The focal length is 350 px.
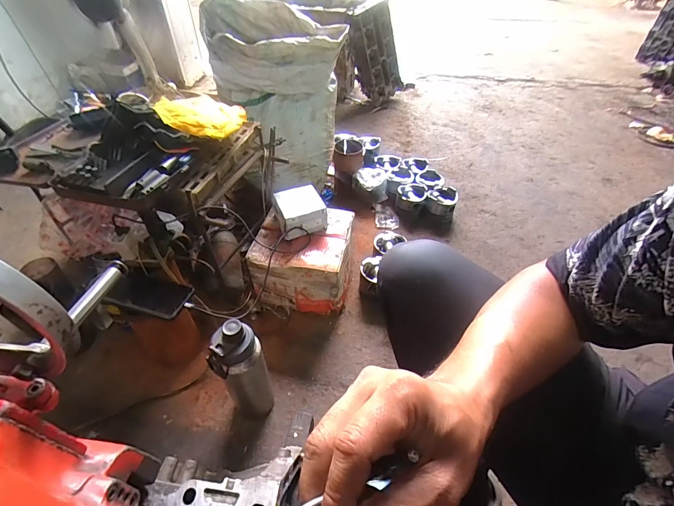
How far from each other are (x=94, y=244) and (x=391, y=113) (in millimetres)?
1362

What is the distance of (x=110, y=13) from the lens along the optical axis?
749 millimetres

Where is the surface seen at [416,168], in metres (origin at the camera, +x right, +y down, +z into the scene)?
(0.277, -0.296, 1.208)

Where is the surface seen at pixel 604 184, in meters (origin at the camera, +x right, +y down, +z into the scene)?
(0.995, -0.255, 1.284)

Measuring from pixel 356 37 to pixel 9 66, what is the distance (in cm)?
138.2

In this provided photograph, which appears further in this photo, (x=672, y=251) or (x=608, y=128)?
(x=608, y=128)

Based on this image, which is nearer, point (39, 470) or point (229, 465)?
point (39, 470)

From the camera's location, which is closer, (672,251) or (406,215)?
(672,251)

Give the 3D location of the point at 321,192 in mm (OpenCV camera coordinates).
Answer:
(-54, -211, 1210)

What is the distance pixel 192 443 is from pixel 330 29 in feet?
3.654

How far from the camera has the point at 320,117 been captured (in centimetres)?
111.9

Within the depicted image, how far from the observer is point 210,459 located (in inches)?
25.48

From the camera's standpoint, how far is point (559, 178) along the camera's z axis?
4.222ft

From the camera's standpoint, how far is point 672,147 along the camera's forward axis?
1444 millimetres

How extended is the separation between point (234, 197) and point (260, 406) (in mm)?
739

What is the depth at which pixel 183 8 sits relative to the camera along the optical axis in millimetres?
1830

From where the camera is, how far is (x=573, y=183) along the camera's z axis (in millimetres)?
1277

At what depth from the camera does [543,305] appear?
0.323 meters

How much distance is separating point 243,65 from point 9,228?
3.100ft

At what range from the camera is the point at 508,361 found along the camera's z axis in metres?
0.270

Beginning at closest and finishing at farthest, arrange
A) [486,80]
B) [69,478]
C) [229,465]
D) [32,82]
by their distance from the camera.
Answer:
1. [69,478]
2. [229,465]
3. [32,82]
4. [486,80]

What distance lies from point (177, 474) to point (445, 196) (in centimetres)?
96.9

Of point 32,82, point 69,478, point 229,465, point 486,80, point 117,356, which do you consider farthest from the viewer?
point 486,80
